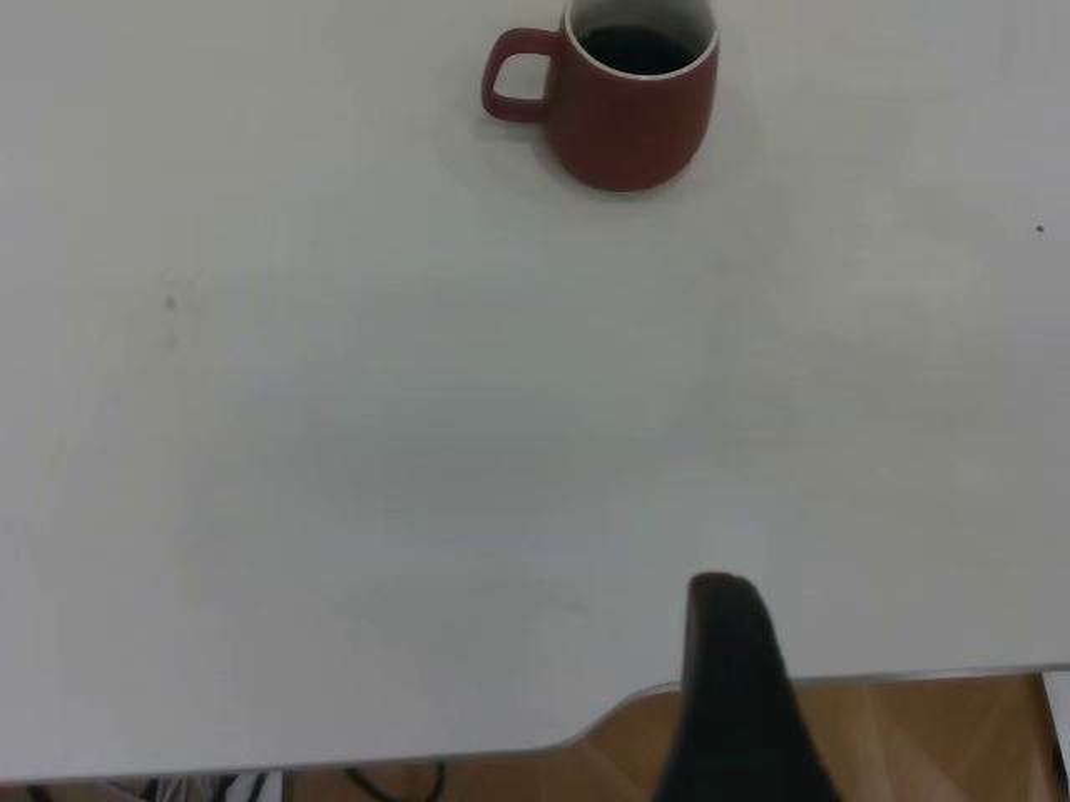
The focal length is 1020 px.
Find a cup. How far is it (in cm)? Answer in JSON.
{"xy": [636, 101], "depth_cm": 51.3}
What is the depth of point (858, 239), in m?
0.572
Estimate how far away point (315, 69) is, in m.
0.609
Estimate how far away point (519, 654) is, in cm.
46.1
